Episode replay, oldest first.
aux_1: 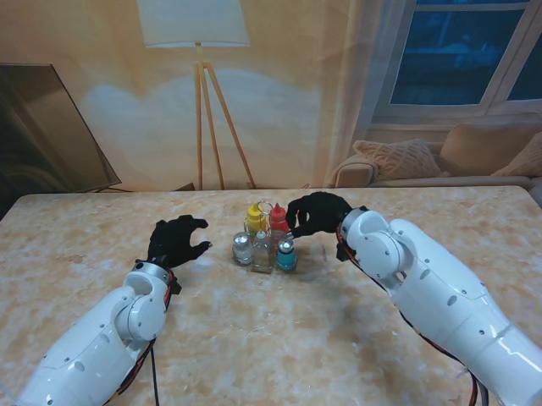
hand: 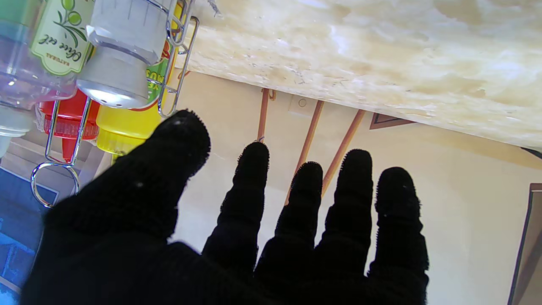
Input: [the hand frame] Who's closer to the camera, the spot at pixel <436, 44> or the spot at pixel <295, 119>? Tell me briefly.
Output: Going with the spot at pixel <436, 44>.
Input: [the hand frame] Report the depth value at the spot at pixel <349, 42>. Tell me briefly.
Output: About 7.0 inches.
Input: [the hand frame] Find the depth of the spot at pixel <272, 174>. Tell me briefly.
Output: The spot at pixel <272, 174> sits about 16.1 inches away.
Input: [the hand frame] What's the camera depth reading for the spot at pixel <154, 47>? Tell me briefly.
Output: It's roughly 5.3 inches from the lens.
